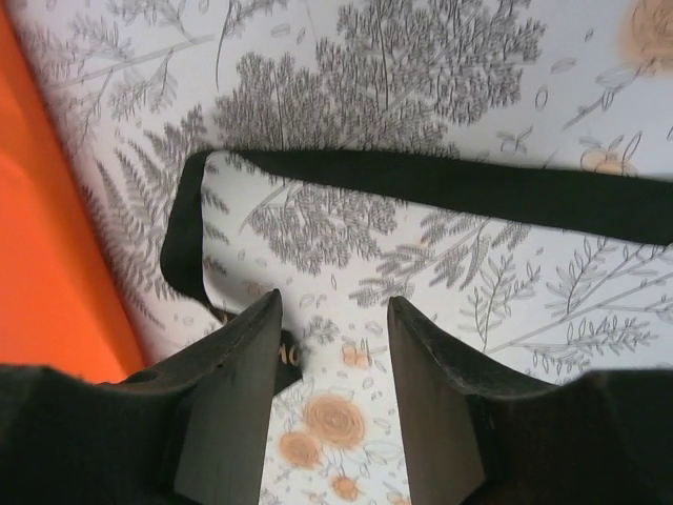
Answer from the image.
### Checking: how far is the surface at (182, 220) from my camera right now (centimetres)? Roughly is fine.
The surface at (182, 220) sits about 23 cm away.

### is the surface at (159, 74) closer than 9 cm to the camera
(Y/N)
N

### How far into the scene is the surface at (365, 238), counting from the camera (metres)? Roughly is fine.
The camera is 0.20 m from the surface at (365, 238).

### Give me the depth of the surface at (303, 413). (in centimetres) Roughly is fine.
25 cm.

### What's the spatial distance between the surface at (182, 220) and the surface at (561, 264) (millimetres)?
My estimate is 189 mm.

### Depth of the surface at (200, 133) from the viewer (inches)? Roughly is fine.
I'd estimate 8 in.

